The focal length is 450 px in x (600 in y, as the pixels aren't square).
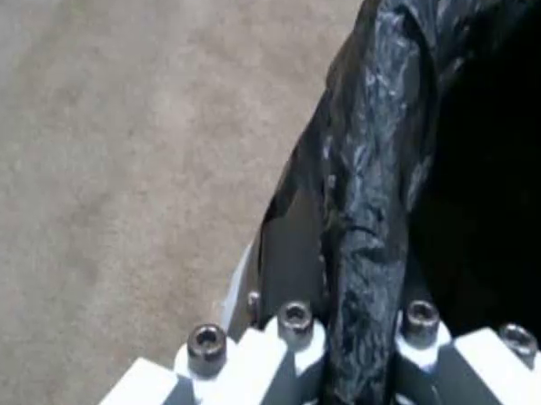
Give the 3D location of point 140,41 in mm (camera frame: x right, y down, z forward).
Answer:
(-223, -208, 779)

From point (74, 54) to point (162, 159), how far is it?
21.9 cm

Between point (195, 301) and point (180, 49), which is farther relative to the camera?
point (180, 49)

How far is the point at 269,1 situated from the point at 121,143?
1.520 ft

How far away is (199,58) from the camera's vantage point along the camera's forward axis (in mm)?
792

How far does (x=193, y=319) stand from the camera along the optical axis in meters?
0.518

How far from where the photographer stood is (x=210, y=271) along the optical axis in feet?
1.836

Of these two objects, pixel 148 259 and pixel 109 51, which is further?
pixel 109 51

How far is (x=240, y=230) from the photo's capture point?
0.604 metres

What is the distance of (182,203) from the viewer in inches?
23.93

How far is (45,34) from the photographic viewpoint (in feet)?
2.403

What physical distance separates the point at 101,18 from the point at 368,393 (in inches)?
31.97

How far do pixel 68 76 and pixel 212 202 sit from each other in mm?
278

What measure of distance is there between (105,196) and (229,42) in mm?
366

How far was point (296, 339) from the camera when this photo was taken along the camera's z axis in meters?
0.092

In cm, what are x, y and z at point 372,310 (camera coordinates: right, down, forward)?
(2.1, 1.7, 9.2)

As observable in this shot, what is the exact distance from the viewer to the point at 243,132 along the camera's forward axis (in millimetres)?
715

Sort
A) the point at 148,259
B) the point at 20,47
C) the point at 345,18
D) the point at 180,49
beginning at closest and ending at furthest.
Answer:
the point at 148,259 → the point at 20,47 → the point at 180,49 → the point at 345,18

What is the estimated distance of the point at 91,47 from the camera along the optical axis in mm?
739

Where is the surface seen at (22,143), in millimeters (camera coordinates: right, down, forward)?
(-328, -59, 602)

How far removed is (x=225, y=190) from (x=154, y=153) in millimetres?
110

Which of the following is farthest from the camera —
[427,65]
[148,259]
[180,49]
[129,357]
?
[180,49]

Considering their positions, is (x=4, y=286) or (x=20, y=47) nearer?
(x=4, y=286)
